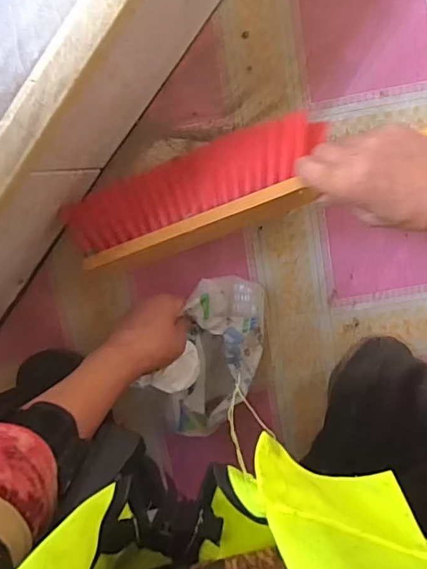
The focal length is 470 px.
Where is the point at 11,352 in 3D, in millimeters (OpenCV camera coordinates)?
(-250, 78, 617)

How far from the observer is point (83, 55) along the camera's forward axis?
11.93 inches

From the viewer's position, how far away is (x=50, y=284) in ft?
1.912

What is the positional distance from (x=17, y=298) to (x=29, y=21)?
0.357m

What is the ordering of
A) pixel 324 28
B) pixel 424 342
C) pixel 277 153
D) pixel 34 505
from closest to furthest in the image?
pixel 34 505, pixel 277 153, pixel 324 28, pixel 424 342

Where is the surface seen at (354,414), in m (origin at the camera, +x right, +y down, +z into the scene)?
(0.150, 0.132, 0.510)

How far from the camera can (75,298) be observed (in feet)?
1.941

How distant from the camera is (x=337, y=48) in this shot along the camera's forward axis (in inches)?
19.37

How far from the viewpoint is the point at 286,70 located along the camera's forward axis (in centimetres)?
50.1

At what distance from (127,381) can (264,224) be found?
244 millimetres

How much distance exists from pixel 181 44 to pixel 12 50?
21.3cm

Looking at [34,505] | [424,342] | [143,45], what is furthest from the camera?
[424,342]

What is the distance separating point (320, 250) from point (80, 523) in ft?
1.348

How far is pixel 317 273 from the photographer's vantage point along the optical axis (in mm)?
568

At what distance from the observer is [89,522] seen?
227 mm

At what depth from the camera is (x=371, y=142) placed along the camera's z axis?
35.5 centimetres

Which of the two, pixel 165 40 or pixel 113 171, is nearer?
pixel 165 40

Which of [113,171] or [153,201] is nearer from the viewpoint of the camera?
[153,201]

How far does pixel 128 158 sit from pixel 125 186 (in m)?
0.080

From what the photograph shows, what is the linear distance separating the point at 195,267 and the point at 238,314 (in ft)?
0.248

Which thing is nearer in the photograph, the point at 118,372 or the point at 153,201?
the point at 118,372

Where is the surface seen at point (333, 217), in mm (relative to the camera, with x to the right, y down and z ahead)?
(145, -83, 543)

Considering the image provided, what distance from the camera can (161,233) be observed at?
0.451 meters
